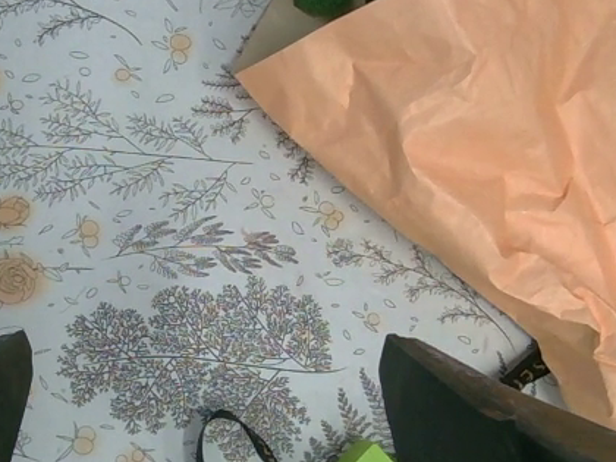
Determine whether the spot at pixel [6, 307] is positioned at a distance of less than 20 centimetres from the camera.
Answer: no
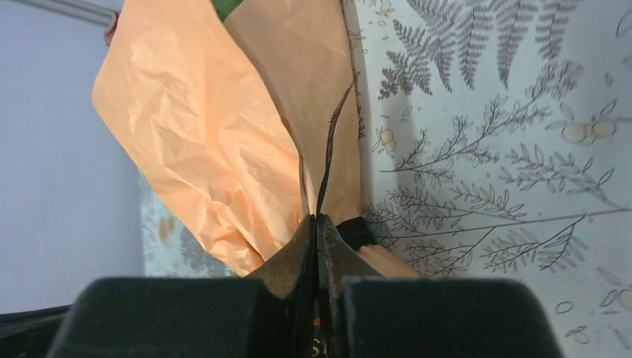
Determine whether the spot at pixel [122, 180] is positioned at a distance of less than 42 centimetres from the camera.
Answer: no
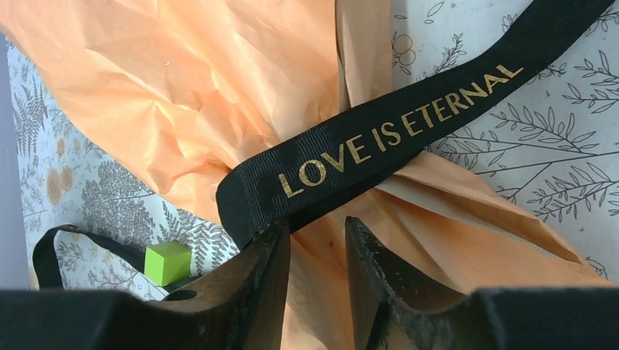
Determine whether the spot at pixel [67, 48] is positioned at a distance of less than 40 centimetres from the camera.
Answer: yes
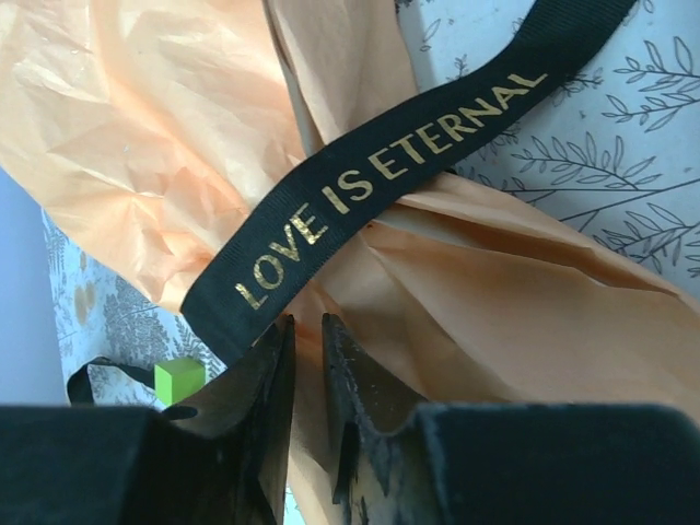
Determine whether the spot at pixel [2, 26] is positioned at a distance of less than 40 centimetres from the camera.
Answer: yes
